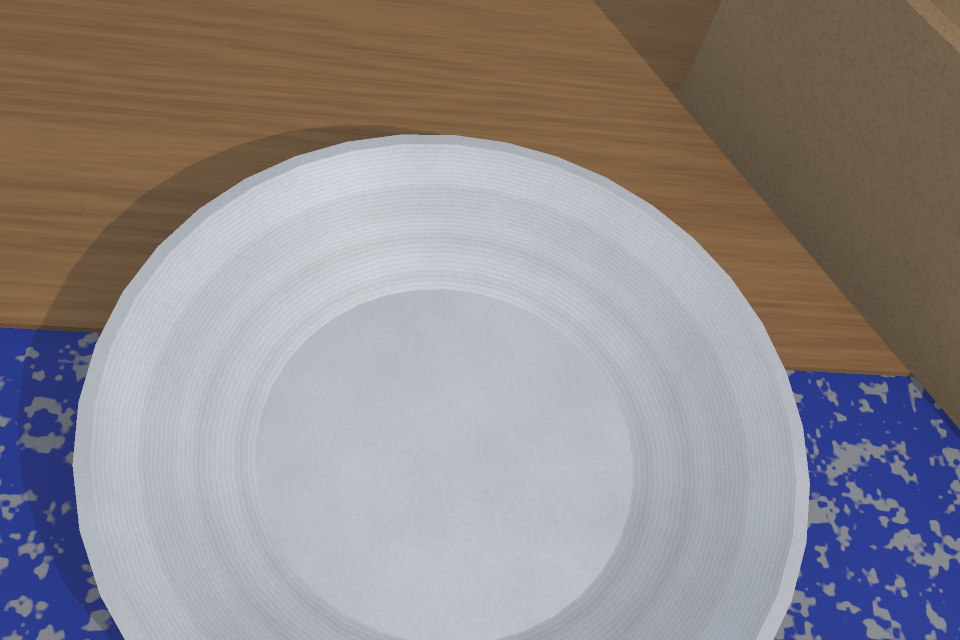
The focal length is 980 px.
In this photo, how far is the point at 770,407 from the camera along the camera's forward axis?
0.721 ft

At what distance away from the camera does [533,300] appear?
24.4 centimetres

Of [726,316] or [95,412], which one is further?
[726,316]

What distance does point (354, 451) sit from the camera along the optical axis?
0.219 m

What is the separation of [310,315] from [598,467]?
0.250 feet

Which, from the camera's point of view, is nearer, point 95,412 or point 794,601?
point 95,412

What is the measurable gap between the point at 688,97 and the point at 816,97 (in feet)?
0.163

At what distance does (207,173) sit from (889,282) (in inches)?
7.00

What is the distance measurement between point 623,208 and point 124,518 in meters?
0.134

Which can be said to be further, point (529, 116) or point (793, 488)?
point (529, 116)

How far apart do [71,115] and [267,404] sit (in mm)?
102

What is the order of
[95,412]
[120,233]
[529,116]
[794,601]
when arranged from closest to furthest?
[95,412]
[794,601]
[120,233]
[529,116]

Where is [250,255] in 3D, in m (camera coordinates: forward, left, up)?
(0.227, 0.053, 0.015)

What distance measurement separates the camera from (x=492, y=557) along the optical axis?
0.211m

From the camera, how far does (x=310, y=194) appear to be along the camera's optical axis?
234 millimetres

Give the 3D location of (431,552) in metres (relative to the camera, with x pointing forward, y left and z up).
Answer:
(0.210, 0.010, -0.050)

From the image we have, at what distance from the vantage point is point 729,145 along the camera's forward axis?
0.282 metres

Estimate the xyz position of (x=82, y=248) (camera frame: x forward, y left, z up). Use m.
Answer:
(0.239, 0.097, 0.017)

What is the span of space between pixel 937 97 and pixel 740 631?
0.123 m

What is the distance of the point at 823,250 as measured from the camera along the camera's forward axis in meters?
0.266

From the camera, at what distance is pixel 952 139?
217mm

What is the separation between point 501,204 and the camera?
9.63 inches

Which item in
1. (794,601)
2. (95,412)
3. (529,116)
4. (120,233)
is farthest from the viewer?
(529,116)
